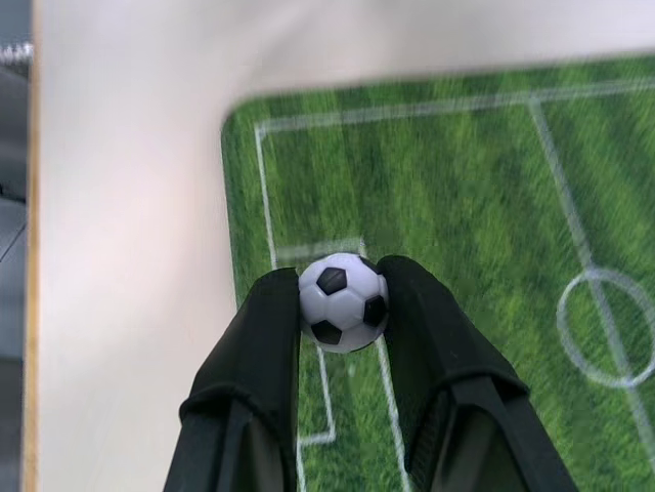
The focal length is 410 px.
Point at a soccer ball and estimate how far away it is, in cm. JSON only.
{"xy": [343, 302], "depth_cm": 8.4}
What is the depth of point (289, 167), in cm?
15.9
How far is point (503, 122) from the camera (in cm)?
16.5
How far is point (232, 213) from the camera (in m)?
0.151
